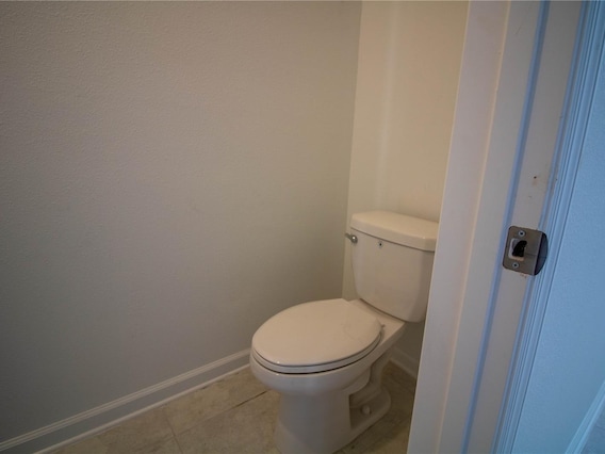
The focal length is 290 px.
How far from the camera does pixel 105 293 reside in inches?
39.2

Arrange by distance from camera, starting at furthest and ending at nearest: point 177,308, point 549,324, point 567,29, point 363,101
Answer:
1. point 363,101
2. point 177,308
3. point 549,324
4. point 567,29

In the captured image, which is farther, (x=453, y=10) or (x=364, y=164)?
(x=364, y=164)

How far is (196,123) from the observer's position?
3.39 ft

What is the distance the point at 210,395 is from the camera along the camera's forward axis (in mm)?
1222

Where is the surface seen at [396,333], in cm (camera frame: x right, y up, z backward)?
(34, -39, -103)

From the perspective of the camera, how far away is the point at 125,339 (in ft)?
3.48

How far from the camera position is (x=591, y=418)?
1.04 meters

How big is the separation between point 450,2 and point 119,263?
58.0 inches

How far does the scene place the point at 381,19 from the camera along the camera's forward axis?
1.21 metres

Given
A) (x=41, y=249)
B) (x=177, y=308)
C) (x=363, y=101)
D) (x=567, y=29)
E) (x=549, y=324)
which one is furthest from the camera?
(x=363, y=101)

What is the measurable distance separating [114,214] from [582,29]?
1141 millimetres

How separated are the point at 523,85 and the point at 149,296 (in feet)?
3.92

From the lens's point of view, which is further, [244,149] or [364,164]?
[364,164]

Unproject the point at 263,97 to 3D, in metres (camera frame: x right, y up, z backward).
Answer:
(-0.15, 0.52, -1.14)

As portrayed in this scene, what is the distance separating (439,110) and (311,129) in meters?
0.53

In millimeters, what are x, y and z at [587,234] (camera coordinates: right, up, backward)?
(454, -13, -448)

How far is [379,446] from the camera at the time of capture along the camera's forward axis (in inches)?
40.1

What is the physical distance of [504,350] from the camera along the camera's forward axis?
0.36m

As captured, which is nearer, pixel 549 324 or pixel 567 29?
pixel 567 29

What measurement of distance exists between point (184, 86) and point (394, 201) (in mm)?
947

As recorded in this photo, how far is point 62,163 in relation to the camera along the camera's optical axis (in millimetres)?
858

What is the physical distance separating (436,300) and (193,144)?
95cm
